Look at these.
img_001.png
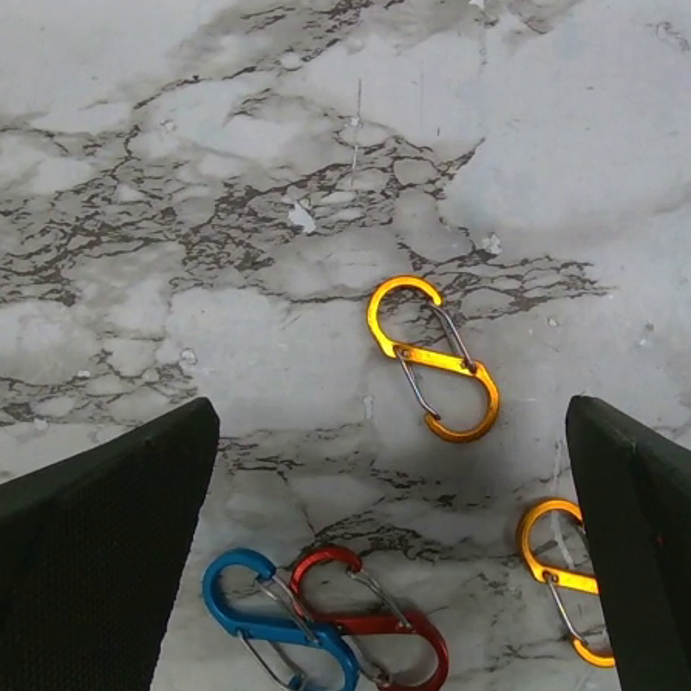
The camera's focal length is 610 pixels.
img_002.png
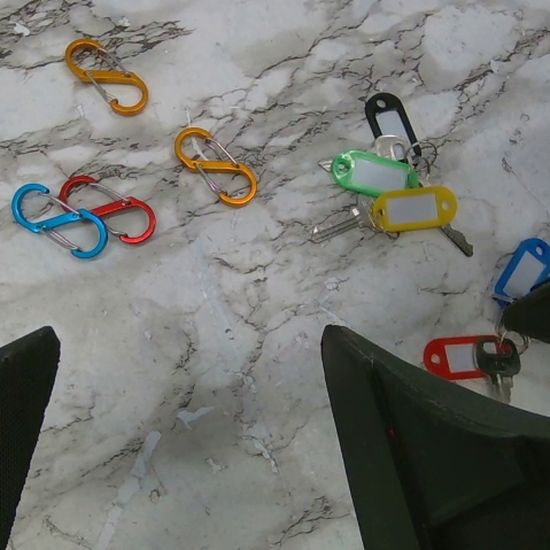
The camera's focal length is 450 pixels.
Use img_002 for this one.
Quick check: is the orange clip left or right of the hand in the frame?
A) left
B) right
A

